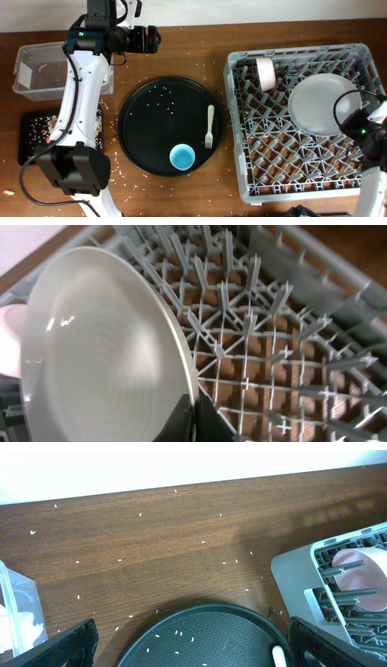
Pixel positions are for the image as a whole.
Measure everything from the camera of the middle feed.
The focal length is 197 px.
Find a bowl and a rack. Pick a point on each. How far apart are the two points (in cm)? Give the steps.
Bowl: pixel (9, 339), depth: about 24.2 cm
Rack: pixel (272, 345), depth: about 29.2 cm
Difference across the image: about 34.8 cm
Depth difference = 29.2 - 24.2 = 5.0 cm
Total distance = sqrt(difference across the image^2 + depth difference^2) = sqrt(34.8^2 + 5.0^2) = 35.2 cm
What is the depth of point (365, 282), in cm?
20.2
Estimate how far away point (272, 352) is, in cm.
28.9
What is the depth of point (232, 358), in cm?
29.9
